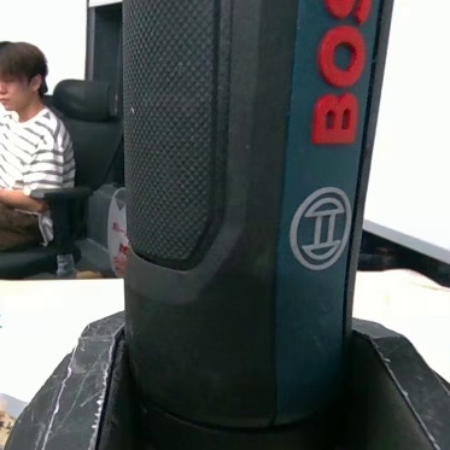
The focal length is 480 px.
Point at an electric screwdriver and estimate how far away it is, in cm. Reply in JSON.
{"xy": [252, 83], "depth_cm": 5.5}
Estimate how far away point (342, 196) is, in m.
0.06
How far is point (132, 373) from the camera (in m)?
0.08
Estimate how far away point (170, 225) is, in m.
0.06
